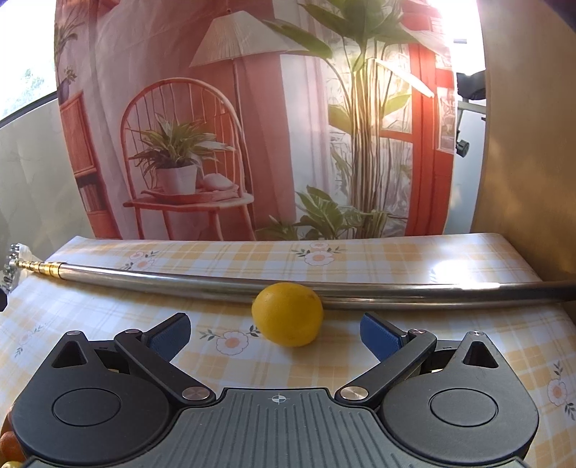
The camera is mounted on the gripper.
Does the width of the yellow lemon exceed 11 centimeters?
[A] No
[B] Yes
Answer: [A] No
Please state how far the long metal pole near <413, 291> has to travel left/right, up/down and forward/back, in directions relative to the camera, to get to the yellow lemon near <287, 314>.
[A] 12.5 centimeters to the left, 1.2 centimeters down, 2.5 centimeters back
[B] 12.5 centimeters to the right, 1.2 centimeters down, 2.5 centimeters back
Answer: [A] 12.5 centimeters to the left, 1.2 centimeters down, 2.5 centimeters back
